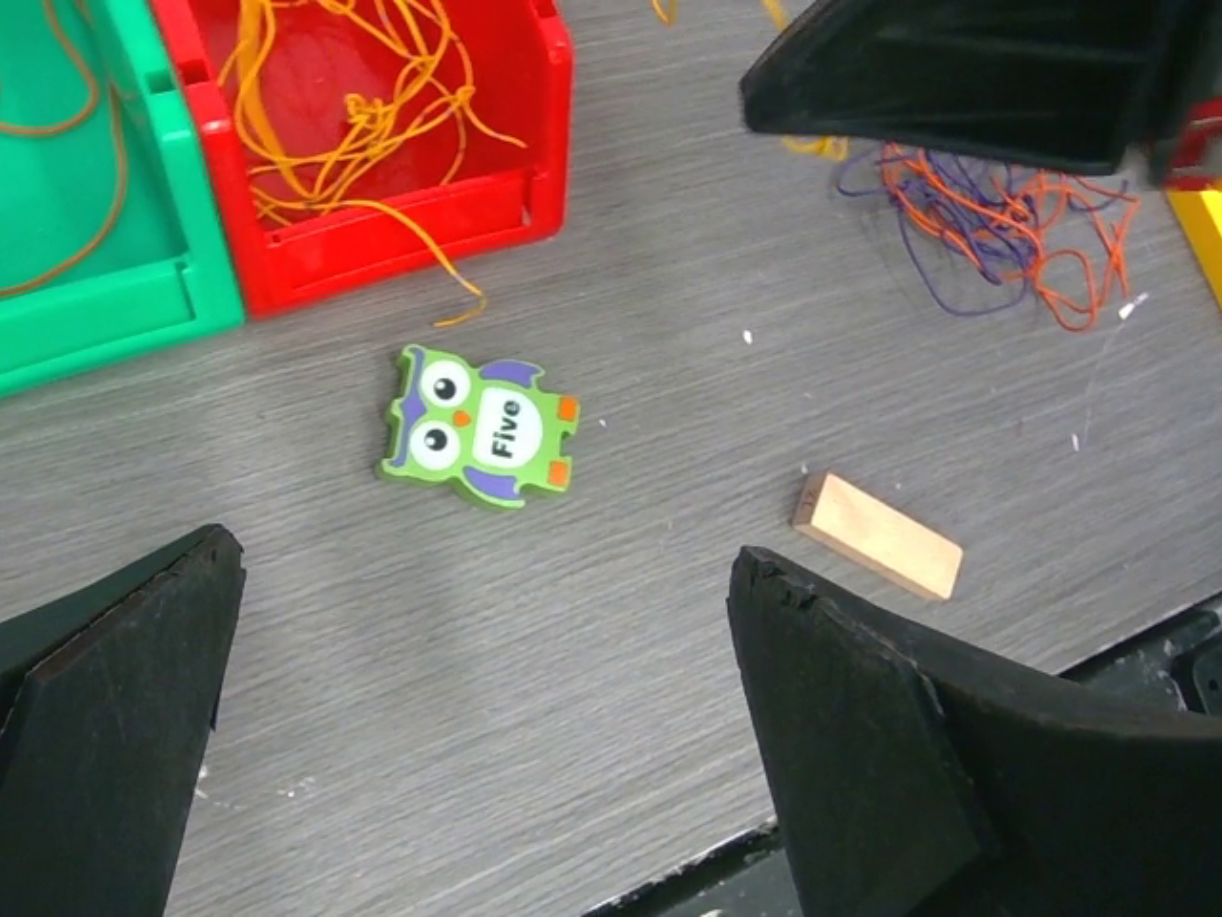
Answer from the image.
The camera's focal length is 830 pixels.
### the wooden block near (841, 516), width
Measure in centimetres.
about 2.8 cm

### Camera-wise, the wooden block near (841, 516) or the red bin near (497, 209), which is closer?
the red bin

